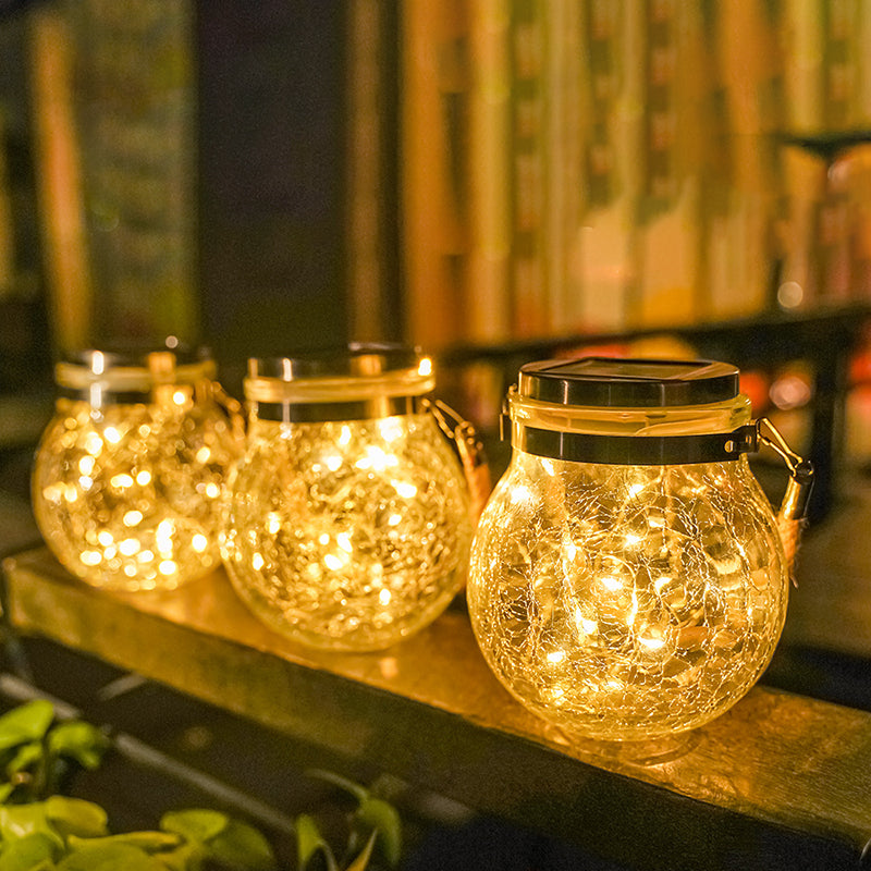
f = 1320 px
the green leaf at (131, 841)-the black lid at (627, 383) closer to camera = the black lid
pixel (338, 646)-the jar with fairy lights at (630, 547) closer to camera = the jar with fairy lights at (630, 547)
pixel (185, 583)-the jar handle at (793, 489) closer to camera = the jar handle at (793, 489)
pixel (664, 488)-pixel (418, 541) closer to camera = pixel (664, 488)
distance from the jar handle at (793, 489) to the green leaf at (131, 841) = 12 inches
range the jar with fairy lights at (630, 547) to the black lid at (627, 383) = 2 inches
